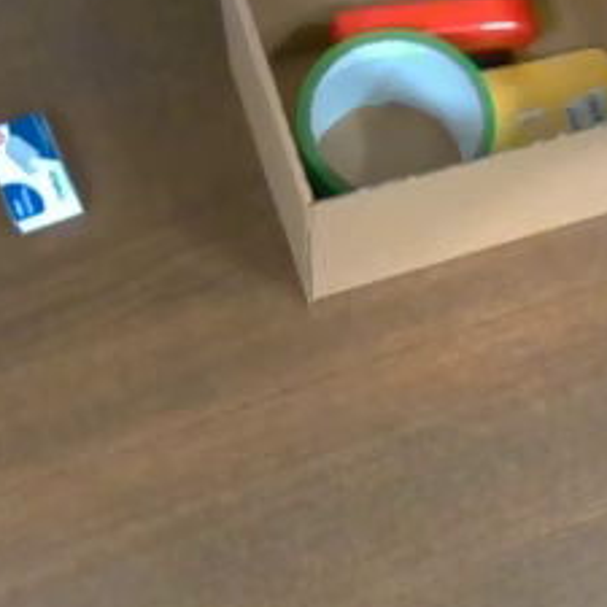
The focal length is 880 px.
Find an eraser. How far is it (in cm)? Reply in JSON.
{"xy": [28, 165], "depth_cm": 41.2}
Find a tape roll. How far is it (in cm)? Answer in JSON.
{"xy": [400, 68], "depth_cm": 41.2}
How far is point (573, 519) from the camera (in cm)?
40.6
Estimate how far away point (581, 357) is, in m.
0.423
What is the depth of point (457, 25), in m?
0.418
